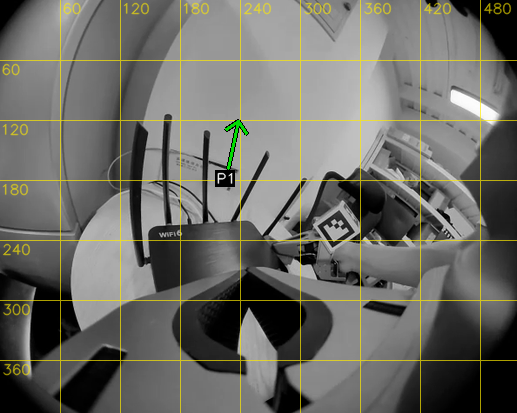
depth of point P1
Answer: Approximately 43.3 centimetres
